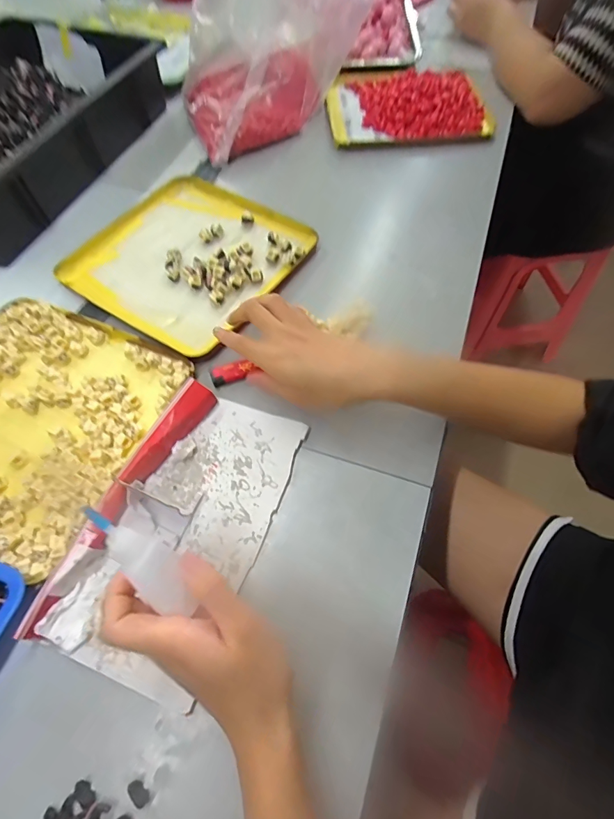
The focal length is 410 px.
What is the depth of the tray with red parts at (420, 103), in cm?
67.0
